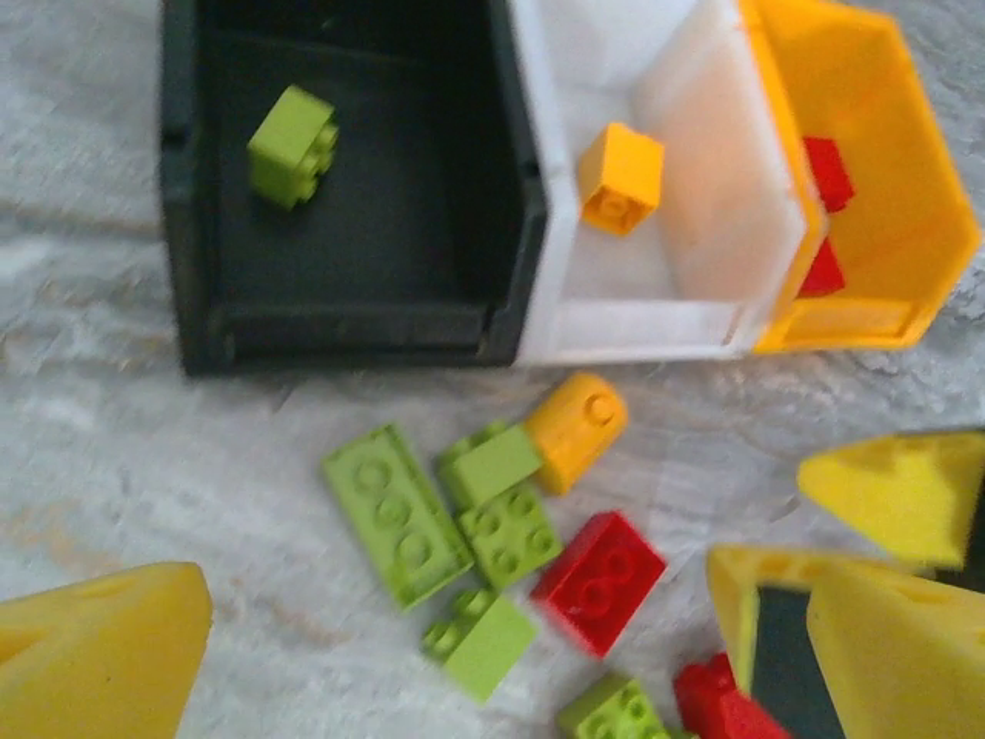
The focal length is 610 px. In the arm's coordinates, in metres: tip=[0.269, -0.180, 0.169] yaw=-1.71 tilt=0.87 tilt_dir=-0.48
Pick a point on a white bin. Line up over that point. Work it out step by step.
White bin: at (677, 231)
Where the gripper would land: (361, 598)
Error right in the picture ≈ 0.146 m
Error up in the picture ≈ 0.180 m
Picture right, in the arm's axes = (cos(yaw), sin(yaw)) = (cos(-1.71), sin(-1.71)) = (-0.139, -0.990)
Picture up, in the arm's axes = (-sin(yaw), cos(yaw)) = (0.990, -0.139)
Move = error right × picture right + error up × picture up = 0.146 × (-0.139, -0.990) + 0.180 × (0.990, -0.139) = (0.158, -0.170) m
Goal = tip + move = (0.269, -0.180) + (0.158, -0.170) = (0.427, -0.350) m
Length of the move = √(0.158² + (-0.170)²) = 0.232 m
Lined up already (within 0.02 m)? 0.232 ≥ 0.02, so no
